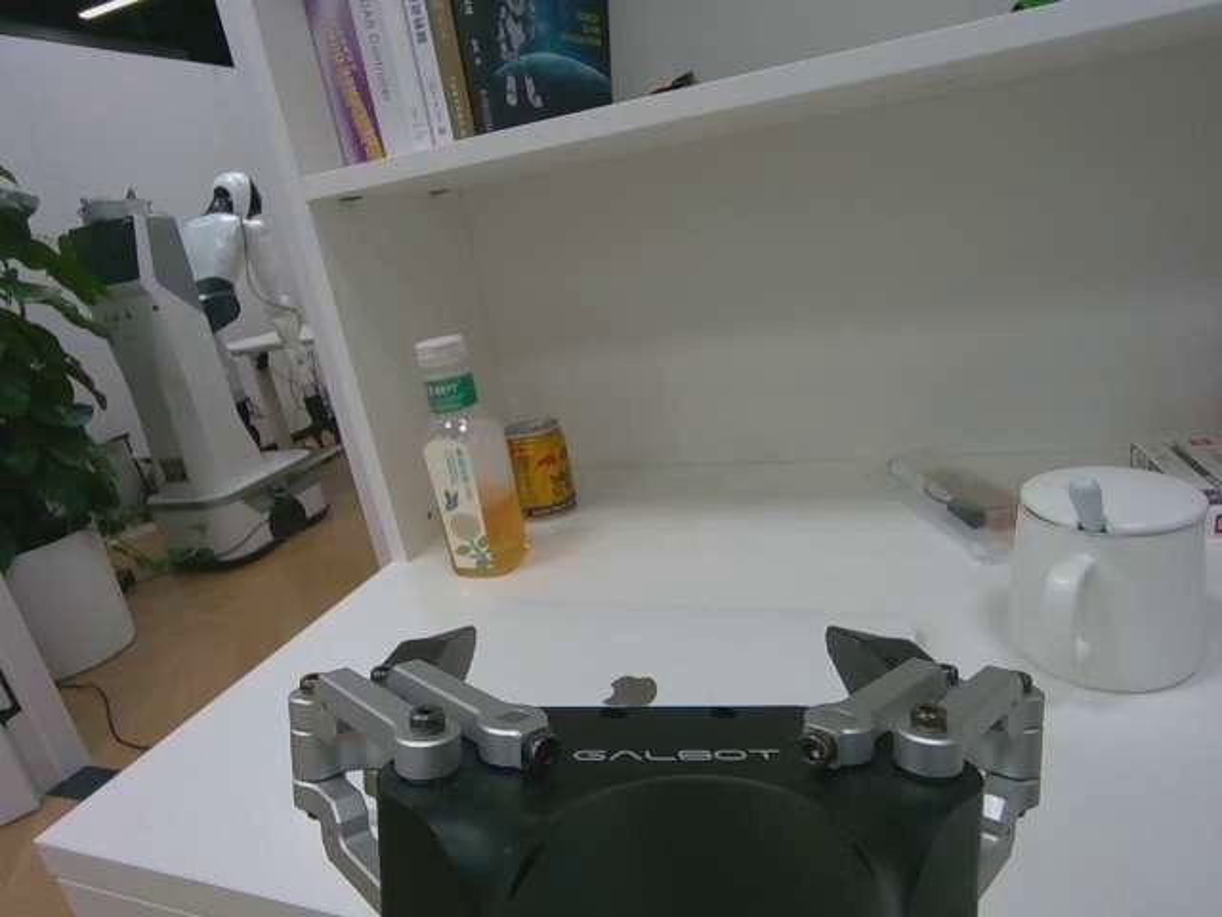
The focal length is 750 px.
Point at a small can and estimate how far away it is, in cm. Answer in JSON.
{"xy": [539, 469], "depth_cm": 72.6}
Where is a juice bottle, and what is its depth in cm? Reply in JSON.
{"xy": [468, 488], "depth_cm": 61.5}
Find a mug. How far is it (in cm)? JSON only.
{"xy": [1108, 575], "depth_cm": 36.8}
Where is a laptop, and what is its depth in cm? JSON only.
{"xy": [631, 690], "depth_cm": 43.8}
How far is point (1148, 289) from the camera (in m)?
0.623
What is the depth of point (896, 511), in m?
0.638
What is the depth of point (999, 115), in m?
0.615
